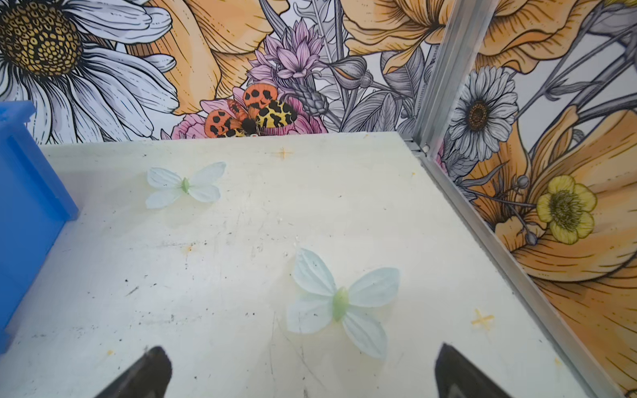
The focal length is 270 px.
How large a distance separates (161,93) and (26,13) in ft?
0.52

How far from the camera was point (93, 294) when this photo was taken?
231 millimetres

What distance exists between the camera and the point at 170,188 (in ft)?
1.12

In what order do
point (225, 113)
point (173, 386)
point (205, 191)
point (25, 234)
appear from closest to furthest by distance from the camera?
point (173, 386)
point (25, 234)
point (205, 191)
point (225, 113)

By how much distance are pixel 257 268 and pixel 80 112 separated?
38.1cm

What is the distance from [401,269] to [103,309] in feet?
0.92

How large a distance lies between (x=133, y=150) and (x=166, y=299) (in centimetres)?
26.4

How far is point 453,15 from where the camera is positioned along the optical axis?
1.347ft

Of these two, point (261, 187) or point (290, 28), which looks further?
point (290, 28)

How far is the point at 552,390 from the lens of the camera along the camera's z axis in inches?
8.48

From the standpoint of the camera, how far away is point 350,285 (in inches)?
10.29

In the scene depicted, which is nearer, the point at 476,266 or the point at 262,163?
the point at 476,266

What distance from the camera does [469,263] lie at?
0.29m

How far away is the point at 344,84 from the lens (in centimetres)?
45.0

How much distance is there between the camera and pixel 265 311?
23.5 cm

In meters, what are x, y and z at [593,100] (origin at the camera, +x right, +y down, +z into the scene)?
(0.259, -0.088, 0.275)

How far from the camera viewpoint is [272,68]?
41.2 centimetres

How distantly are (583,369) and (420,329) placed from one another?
130 millimetres

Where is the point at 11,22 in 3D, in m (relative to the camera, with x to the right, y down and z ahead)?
(-0.381, -0.206, 0.315)

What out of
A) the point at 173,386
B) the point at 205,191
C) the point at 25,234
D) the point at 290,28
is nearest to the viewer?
the point at 173,386

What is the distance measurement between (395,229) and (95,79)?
456 millimetres

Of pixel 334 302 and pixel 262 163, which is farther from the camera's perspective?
pixel 262 163

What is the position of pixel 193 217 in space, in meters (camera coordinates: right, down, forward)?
(-0.147, 0.021, 0.308)
